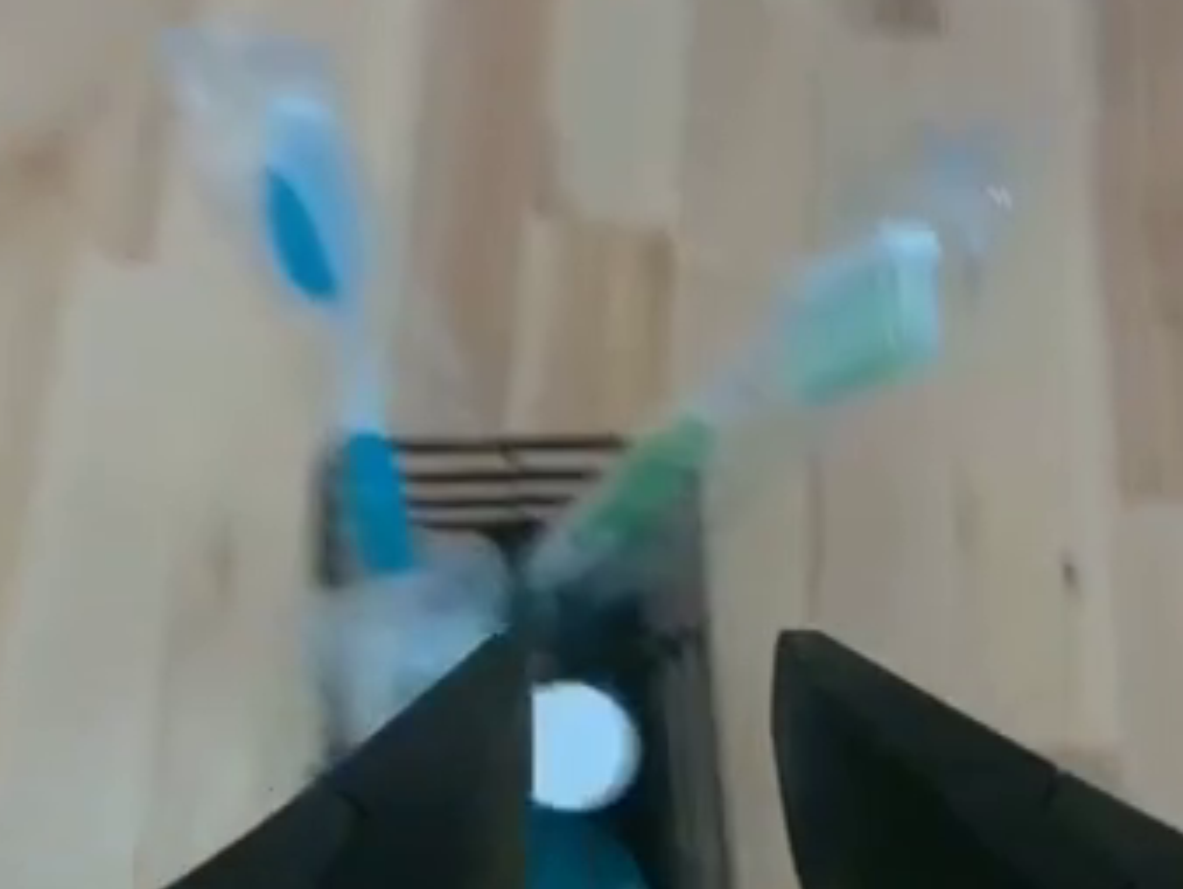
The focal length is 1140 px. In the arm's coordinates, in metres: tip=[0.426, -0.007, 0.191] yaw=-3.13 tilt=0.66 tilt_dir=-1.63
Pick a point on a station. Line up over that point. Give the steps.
Station: pixel (561, 757)
Where the gripper would land: (589, 755)
Offset right in the picture ≈ -0.005 m
Offset up in the picture ≈ 0.000 m
Picture right, in the arm's axes = (cos(yaw), sin(yaw)) = (cos(-3.13), sin(-3.13)) = (-1.000, -0.012)
Picture up, in the arm's axes = (-sin(yaw), cos(yaw)) = (0.012, -1.000)
Move = offset right × picture right + offset up × picture up = -0.005 × (-1.000, -0.012) + 0.000 × (0.012, -1.000) = (0.005, 0.000) m
Target = tip + move = (0.426, -0.007) + (0.005, 0.000) = (0.431, -0.007) m
Distance to move = √(0.005² + 0.000²) = 0.005 m
Lined up before moving (within 0.02 m)? 0.005 < 0.02, so yes
